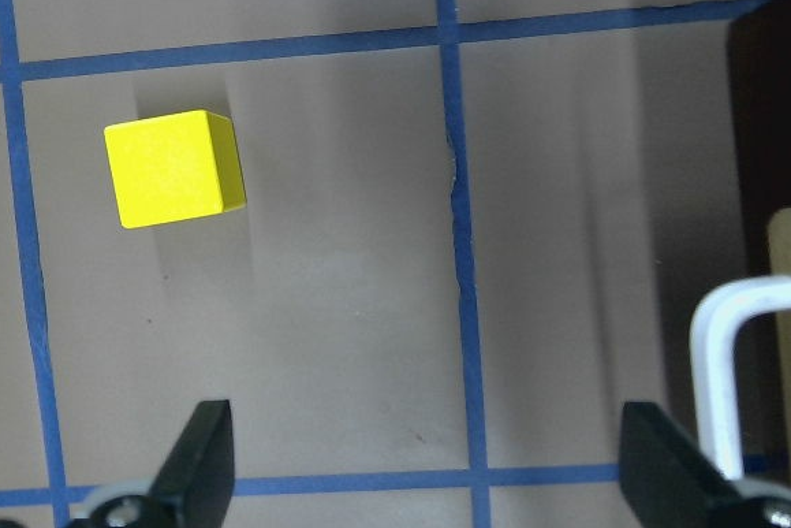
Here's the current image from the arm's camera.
1. Planning a pinch grasp on the yellow block seen at (175, 170): how wide is it? (Unit: m)
0.061 metres.
